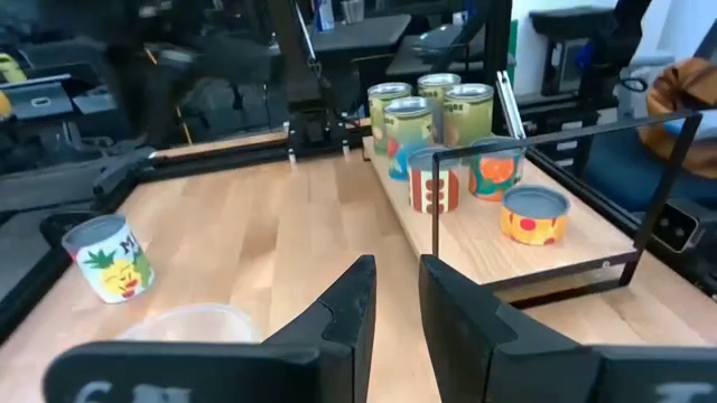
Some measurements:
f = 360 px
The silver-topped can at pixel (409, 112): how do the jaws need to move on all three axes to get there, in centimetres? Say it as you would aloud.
Right: five centimetres, up: one centimetre, forward: thirty-nine centimetres

